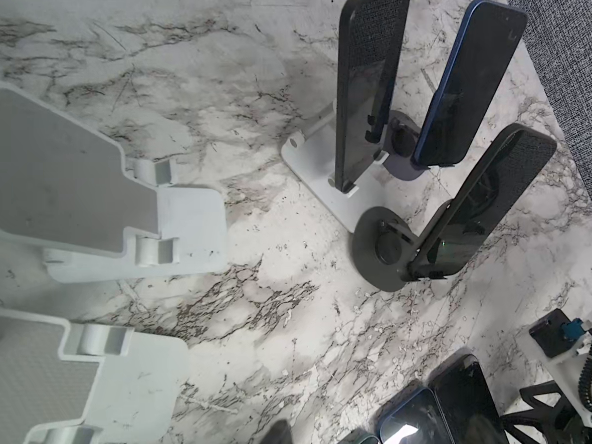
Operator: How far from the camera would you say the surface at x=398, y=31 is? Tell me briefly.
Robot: Roughly 23.7 cm from the viewpoint.
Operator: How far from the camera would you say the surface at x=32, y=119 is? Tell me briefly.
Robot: Roughly 18.9 cm from the viewpoint.
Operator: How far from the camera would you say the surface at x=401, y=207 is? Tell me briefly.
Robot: Roughly 37.6 cm from the viewpoint.
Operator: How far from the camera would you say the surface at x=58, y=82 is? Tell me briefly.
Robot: Roughly 31.1 cm from the viewpoint.
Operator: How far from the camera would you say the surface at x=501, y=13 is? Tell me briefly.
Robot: Roughly 25.9 cm from the viewpoint.
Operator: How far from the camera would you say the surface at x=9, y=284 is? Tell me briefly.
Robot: Roughly 26.6 cm from the viewpoint.
